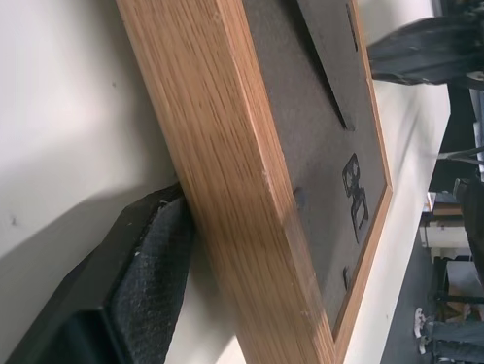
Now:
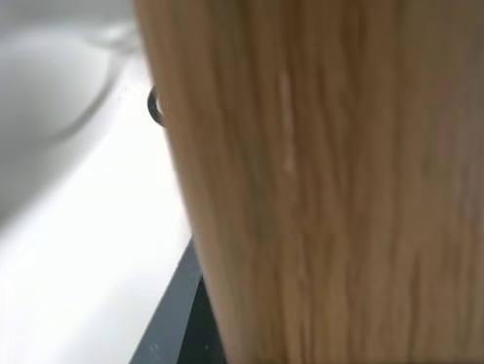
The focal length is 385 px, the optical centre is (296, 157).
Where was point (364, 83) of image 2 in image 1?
out of view
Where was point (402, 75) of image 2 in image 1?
out of view
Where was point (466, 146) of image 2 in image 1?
out of view
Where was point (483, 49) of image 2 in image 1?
out of view
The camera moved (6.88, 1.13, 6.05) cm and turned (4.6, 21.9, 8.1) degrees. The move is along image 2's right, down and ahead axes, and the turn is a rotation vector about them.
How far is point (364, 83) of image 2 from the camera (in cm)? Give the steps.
Match in image 1: out of view, so can't triangulate
Depth by eye: about 4.8 cm
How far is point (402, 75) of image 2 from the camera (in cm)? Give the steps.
Match in image 1: out of view, so can't triangulate
Depth by eye: about 4.7 cm
